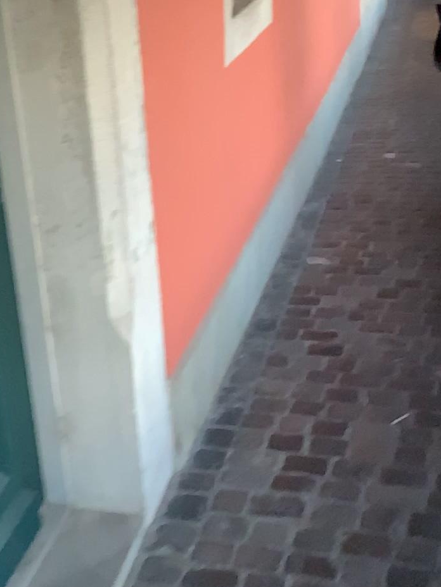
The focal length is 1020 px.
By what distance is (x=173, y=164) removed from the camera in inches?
95.2

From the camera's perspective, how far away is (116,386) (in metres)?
2.19

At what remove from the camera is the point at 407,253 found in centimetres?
382

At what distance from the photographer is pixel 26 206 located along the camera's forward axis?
2.05 m

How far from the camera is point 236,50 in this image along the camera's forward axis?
3127mm

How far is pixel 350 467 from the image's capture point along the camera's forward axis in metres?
2.50

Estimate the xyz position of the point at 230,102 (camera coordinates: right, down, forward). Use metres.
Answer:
(0.03, -0.58, 3.04)

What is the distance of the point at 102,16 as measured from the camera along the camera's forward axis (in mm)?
1948

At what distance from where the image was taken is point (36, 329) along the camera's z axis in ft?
7.10

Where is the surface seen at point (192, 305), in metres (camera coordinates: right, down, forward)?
(-0.07, 0.03, 2.63)

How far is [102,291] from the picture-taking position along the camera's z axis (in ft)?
6.91

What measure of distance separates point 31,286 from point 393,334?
141 centimetres

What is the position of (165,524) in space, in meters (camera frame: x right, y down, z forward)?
(-0.13, 0.52, 2.32)
